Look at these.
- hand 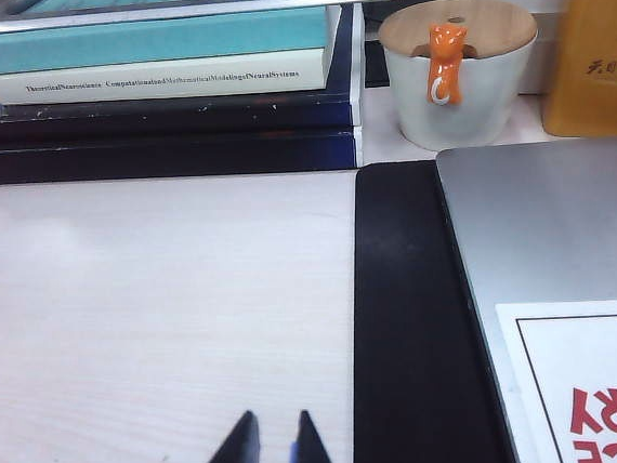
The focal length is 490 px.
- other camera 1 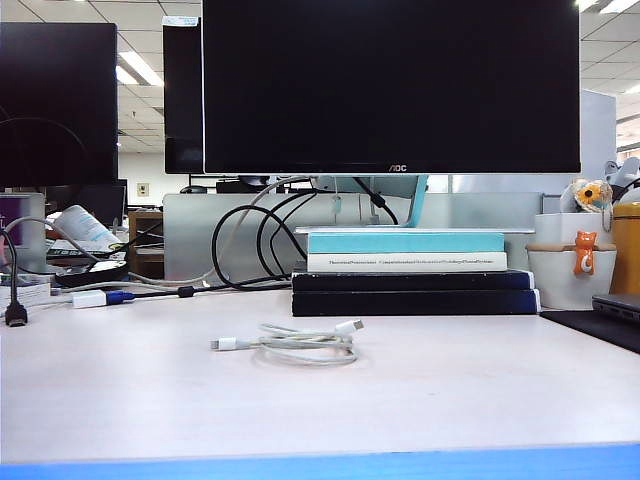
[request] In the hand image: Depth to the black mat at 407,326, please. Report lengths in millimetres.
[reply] Depth: 235 mm.
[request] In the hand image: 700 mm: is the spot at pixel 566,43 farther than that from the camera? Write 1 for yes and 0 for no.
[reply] 0
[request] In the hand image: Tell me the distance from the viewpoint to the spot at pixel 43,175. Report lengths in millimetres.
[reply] Approximately 381 mm.
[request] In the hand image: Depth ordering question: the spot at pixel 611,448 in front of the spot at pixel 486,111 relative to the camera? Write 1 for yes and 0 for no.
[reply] 1
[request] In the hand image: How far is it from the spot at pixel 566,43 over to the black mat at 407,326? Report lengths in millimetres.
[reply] Straight line: 226 mm.
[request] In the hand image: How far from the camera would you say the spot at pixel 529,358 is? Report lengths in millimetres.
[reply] The camera is 197 mm from the spot at pixel 529,358.
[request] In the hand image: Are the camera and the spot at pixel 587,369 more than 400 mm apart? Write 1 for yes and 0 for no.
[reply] 0
